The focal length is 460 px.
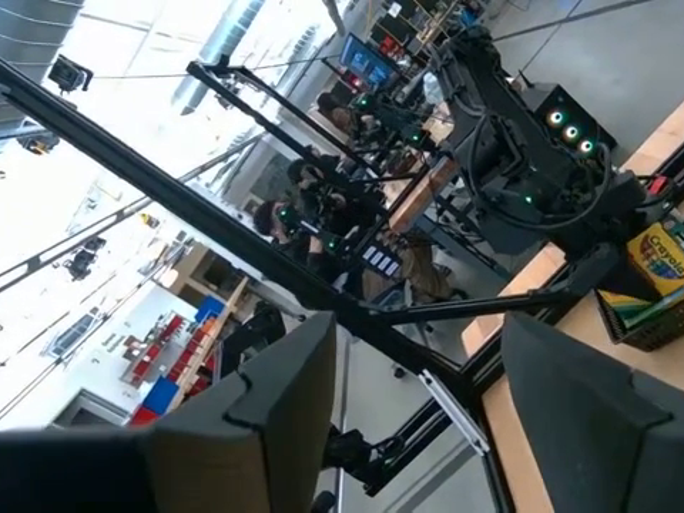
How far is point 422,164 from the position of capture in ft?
7.135

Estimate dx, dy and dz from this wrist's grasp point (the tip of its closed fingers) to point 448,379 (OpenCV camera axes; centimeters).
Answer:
(15.5, 18.4, 63.9)

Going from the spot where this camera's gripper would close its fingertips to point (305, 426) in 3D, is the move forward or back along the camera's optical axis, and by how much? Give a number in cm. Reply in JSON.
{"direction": "back", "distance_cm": 2.9}

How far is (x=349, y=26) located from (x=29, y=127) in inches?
124.65

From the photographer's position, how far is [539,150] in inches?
18.69

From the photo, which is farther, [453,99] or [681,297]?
[453,99]

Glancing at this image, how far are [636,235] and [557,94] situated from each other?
6.963 ft

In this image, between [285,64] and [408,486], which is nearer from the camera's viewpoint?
[408,486]

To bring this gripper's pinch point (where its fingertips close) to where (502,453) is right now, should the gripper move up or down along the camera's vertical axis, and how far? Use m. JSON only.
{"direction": "down", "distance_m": 0.261}

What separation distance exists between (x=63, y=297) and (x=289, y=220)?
135.43 inches

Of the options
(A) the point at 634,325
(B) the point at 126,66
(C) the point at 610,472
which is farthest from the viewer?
(B) the point at 126,66

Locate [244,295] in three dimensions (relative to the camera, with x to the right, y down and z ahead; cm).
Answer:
(-107.6, 43.7, 528.6)

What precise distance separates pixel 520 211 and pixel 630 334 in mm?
211

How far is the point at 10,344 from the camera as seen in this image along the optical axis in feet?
14.308

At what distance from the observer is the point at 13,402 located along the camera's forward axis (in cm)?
432.8

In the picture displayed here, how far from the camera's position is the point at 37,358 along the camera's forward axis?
14.612 feet

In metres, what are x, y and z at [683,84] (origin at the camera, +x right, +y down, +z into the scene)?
(1.732, -0.872, 2.181)

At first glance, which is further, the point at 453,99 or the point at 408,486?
the point at 408,486

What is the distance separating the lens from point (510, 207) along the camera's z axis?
44.8 centimetres

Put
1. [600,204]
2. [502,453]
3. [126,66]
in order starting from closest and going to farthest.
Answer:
[600,204]
[502,453]
[126,66]

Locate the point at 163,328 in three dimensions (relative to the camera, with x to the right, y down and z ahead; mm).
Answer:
(-1806, 733, 4874)

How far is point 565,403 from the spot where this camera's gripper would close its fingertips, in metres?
0.038

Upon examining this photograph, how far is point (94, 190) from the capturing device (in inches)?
161.93

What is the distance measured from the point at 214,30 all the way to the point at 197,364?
323.3cm

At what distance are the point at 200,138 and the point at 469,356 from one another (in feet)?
14.754

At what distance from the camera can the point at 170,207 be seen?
662 millimetres

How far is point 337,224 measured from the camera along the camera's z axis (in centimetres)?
225.2
